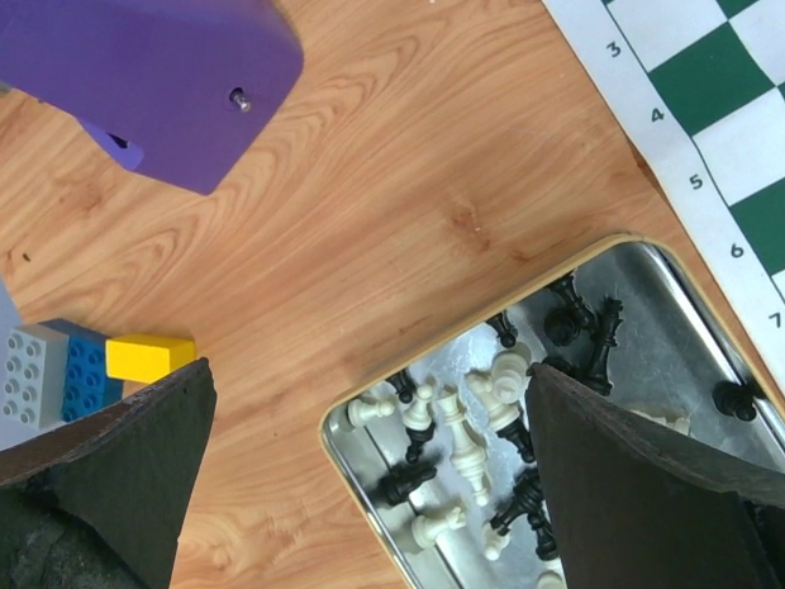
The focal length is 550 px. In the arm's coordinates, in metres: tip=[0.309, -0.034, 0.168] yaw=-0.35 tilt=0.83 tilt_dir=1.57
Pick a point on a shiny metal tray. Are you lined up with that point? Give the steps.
Shiny metal tray: pixel (675, 355)
Spot straight below the gripper: (472, 310)
Gap right in the image ≈ 0.098 m
Gap up in the image ≈ -0.015 m
Image right, in the arm's axes = (cos(yaw), sin(yaw)) = (cos(-0.35), sin(-0.35)) = (0.939, -0.343)
Image up, in the arm's axes = (-sin(yaw), cos(yaw)) = (0.343, 0.939)
Move = gap right * image right + gap up * image up = 0.098 * (0.939, -0.343) + (-0.015) * (0.343, 0.939) = (0.087, -0.048) m
New position = tip + move = (0.309, -0.034) + (0.087, -0.048) = (0.396, -0.082) m
Length of the move = sqrt(0.087^2 + (-0.048)^2) = 0.099 m
Lined up (within 0.02 m)? 0.099 >= 0.02, so no
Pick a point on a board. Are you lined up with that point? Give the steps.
Board: pixel (750, 88)
Spot straight below the gripper: (472, 310)
Gap right in the image ≈ 0.120 m
Gap up in the image ≈ 0.107 m
Image right, in the arm's axes = (cos(yaw), sin(yaw)) = (cos(-0.35), sin(-0.35)) = (0.939, -0.343)
Image up, in the arm's axes = (-sin(yaw), cos(yaw)) = (0.343, 0.939)
Move = gap right * image right + gap up * image up = 0.120 * (0.939, -0.343) + 0.107 * (0.343, 0.939) = (0.149, 0.059) m
New position = tip + move = (0.309, -0.034) + (0.149, 0.059) = (0.458, 0.025) m
Length of the move = sqrt(0.149^2 + 0.059^2) = 0.160 m
Lined up (within 0.02 m)? 0.160 >= 0.02, so no
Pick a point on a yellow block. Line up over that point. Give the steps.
Yellow block: pixel (146, 357)
Spot straight below the gripper: (472, 310)
Gap right in the image ≈ -0.197 m
Gap up in the image ≈ -0.038 m
Image right, in the arm's axes = (cos(yaw), sin(yaw)) = (cos(-0.35), sin(-0.35)) = (0.939, -0.343)
Image up, in the arm's axes = (-sin(yaw), cos(yaw)) = (0.343, 0.939)
Move = gap right * image right + gap up * image up = -0.197 * (0.939, -0.343) + (-0.038) * (0.343, 0.939) = (-0.198, 0.032) m
New position = tip + move = (0.309, -0.034) + (-0.198, 0.032) = (0.111, -0.002) m
Length of the move = sqrt((-0.198)^2 + 0.032^2) = 0.201 m
Lined up to begin with (within 0.02 m)? 0.201 >= 0.02, so no
